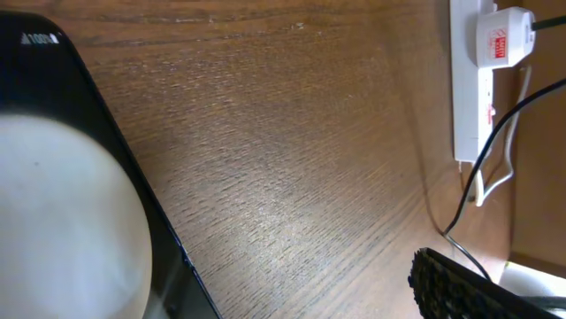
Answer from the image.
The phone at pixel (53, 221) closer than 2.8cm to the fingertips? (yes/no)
No.
